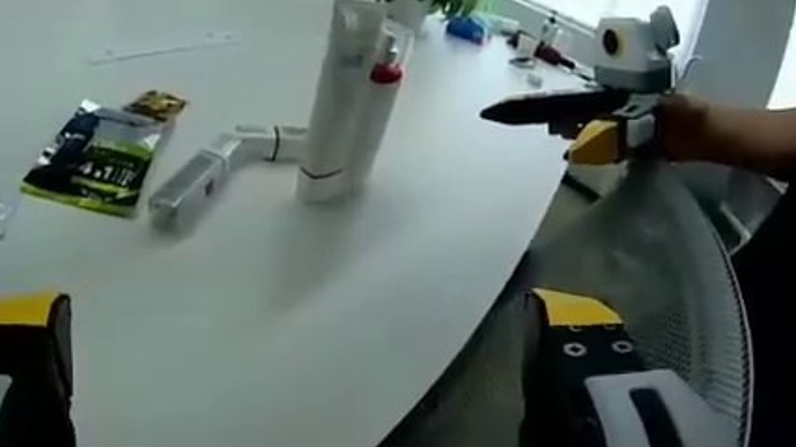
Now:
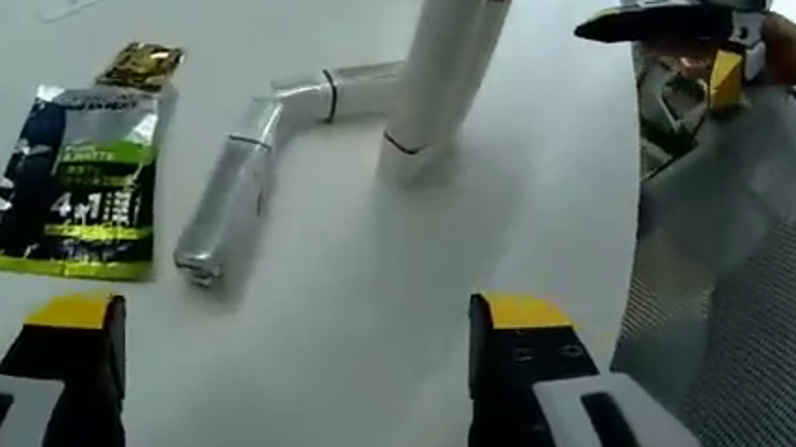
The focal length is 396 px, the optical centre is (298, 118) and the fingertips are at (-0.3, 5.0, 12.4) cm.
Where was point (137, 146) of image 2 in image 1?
[143, 149]
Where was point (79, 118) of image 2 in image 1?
[108, 125]
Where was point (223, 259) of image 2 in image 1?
[178, 206]
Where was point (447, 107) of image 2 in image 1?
[339, 150]
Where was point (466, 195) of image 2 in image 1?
[358, 219]
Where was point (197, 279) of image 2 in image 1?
[159, 217]
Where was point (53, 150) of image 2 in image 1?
[86, 138]
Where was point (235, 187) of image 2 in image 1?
[199, 179]
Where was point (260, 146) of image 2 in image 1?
[220, 160]
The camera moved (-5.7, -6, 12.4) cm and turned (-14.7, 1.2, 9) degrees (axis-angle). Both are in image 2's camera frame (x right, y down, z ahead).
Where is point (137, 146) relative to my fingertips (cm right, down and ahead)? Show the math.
In image 1: (143, 149)
Lens distortion: small
Corrected for the turn = (143, 149) rotated by (14.7, -1.2, -9) degrees = (131, 72)
Shift in y = 72 - 146 = -74 px
Pixels from centre = 72 - 118 = -46 px
Depth = (focal length × move down - pixels from centre × move ahead) / shift = (396 × (-6) - (-46) × 12.4) / (-74) = (-2376 - (-570.4)) / (-74) = -1805.6 / (-74) = 24.4 cm
Right of the camera ≈ -10.6 cm
Down from the camera ≈ 1.8 cm
From the fingertips = (right, down, depth) - fingertips = (-10.6, 1.8, 24.4) - (-0.3, 5.0, 12.4) = (-10.3, -3.2, 12.0) cm
Would the fingertips close on that exact spot? no
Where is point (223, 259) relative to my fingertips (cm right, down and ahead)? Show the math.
In image 1: (178, 206)
Lens distortion: small
Corrected for the turn = (178, 206) rotated by (14.7, -1.2, -9) degrees = (180, 121)
Shift in y = 121 - 259 = -138 px
Pixels from centre = 121 - 118 = 3 px
Depth = (focal length × move down - pixels from centre × move ahead) / shift = (396 × (-6) - 3 × 12.4) / (-138) = (-2376 - 37.2) / (-138) = -2413.2 / (-138) = 17.5 cm
Right of the camera ≈ -3.5 cm
Down from the camera ≈ 6.6 cm
From the fingertips = (right, down, depth) - fingertips = (-3.5, 6.6, 17.5) - (-0.3, 5.0, 12.4) = (-3.2, 1.6, 5.1) cm
Would the fingertips close on that exact spot? no
